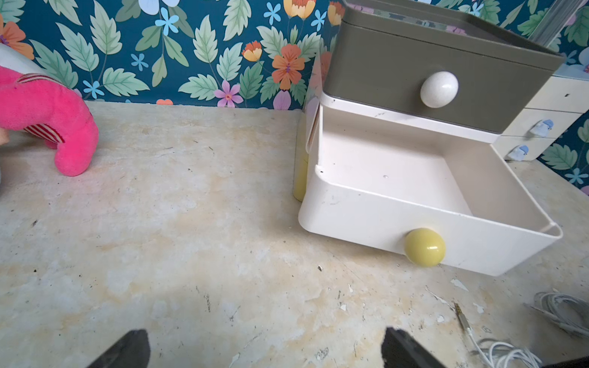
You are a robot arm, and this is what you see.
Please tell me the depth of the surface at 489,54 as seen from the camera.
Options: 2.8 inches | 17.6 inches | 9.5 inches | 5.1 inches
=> 9.5 inches
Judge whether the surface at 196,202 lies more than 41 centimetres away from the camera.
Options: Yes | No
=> No
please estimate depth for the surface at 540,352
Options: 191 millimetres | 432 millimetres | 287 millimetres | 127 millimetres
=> 287 millimetres
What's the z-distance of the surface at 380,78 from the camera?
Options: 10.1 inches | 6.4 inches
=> 10.1 inches
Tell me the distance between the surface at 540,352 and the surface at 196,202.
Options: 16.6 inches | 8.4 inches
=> 16.6 inches
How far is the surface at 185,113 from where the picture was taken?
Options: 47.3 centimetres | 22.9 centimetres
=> 47.3 centimetres
